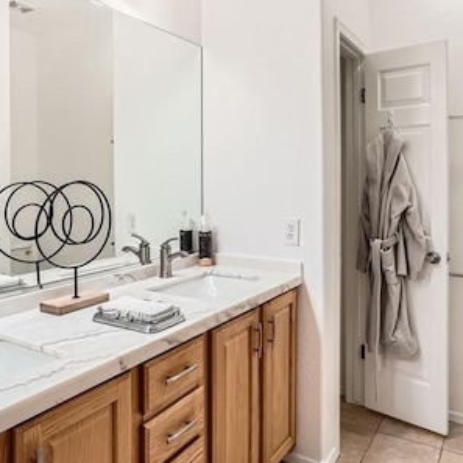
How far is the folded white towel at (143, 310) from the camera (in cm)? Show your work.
Edge pixels: (98, 307), (181, 313)
Physical size ≈ 25.5 cm
Size in the image = √((181 - 98)² + (313 - 307)²) = 83 px
Focal length ≈ 420 px
Distance = focal length · physical size / size in the image = 420 · 25.5 / 83 = 129.0 cm
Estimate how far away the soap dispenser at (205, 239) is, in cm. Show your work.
Edge pixels: (205, 213), (206, 266)
Physical size ≈ 27.0 cm
Size in the image = √((206 - 205)² + (266 - 213)²) = 53 px
Distance = focal length · physical size / size in the image = 420 · 27.0 / 53 = 214.0 cm
